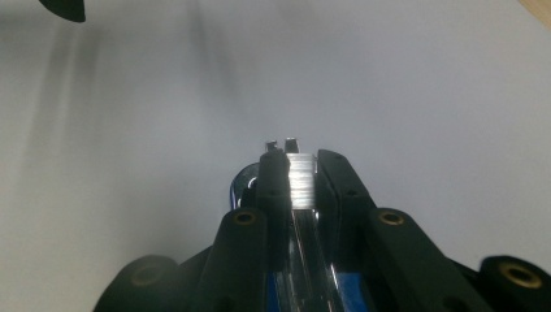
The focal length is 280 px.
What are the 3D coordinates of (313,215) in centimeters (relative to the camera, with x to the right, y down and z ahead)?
(1.2, 1.9, 8.9)

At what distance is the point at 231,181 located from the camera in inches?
5.82

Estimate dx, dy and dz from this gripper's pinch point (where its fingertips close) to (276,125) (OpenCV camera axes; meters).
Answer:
(-0.008, -0.026, 0.070)

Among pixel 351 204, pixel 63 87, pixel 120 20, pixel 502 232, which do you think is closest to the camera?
pixel 351 204

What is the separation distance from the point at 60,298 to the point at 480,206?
0.22 meters

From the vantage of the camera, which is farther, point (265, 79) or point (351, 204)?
point (265, 79)

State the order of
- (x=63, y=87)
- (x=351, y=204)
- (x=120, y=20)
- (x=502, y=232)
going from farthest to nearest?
(x=120, y=20)
(x=63, y=87)
(x=502, y=232)
(x=351, y=204)

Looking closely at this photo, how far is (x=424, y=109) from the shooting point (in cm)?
18.6

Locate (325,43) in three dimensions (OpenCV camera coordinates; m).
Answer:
(0.040, -0.088, 0.222)

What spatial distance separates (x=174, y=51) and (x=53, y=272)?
16.4 cm

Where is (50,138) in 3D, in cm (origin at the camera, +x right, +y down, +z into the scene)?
(-14.4, -1.1, 18.0)

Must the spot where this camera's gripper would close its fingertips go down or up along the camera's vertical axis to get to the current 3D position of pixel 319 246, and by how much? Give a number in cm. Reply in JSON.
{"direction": "down", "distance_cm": 2.0}

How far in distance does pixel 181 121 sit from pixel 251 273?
0.15 m

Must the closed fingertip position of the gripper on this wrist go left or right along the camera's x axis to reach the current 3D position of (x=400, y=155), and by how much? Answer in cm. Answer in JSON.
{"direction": "right", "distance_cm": 6.7}

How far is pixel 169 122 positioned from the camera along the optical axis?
18.5 cm

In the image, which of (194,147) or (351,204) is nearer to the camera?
(351,204)

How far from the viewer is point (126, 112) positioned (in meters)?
0.19

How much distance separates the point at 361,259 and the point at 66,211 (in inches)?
6.32

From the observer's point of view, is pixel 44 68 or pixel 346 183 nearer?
pixel 346 183

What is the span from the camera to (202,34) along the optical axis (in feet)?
0.76

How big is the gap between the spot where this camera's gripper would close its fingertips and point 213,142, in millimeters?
81

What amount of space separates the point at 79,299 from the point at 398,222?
0.15m

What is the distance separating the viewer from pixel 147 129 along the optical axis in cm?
18.2

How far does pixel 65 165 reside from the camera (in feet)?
0.56

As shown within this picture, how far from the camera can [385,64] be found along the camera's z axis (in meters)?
0.21

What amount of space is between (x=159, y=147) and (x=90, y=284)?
8.0 centimetres

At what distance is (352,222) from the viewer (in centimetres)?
7.3
